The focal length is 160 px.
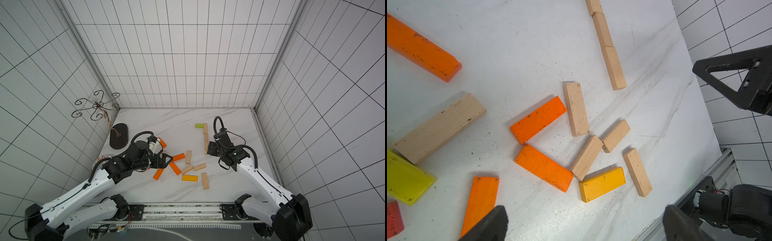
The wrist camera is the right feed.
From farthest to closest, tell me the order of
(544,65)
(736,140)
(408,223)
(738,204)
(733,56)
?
1. (736,140)
2. (738,204)
3. (544,65)
4. (733,56)
5. (408,223)

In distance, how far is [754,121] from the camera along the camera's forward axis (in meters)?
0.520

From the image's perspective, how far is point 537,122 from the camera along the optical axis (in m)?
0.246

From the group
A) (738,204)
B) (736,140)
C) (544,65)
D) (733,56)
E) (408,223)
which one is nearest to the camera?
(408,223)

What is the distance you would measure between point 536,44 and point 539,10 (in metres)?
0.066

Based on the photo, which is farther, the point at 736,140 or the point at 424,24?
the point at 736,140

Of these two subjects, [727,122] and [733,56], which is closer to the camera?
[733,56]

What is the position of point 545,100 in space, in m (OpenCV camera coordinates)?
(-0.057, -0.031, 0.274)

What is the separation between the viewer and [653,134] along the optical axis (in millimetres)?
397

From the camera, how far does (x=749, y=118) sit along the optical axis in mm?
527

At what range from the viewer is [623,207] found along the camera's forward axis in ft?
1.029

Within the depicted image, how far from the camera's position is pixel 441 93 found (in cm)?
20.6

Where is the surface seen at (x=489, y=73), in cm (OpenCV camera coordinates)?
(-13.1, -6.5, 23.8)

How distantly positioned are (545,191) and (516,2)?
0.970 ft

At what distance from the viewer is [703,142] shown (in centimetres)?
50.6

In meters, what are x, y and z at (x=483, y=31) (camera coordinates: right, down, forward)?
(-0.144, -0.125, 0.245)

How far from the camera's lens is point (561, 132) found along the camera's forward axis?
0.278 meters

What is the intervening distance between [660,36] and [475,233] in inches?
23.02

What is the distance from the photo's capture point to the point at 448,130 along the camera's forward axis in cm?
19.2

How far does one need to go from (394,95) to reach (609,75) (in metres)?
0.330

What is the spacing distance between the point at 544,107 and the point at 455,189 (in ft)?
0.483

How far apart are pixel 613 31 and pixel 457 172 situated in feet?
1.299

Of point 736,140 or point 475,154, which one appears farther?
point 736,140
